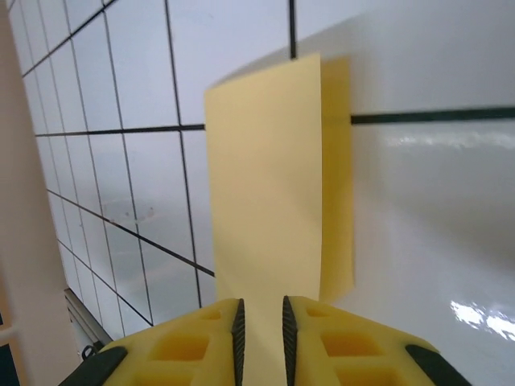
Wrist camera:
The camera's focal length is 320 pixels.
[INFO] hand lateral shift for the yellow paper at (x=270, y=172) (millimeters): right by 4
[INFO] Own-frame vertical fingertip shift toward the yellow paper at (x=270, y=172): up
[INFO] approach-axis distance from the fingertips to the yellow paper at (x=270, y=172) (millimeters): 72
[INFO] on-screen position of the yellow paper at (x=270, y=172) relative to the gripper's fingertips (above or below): above
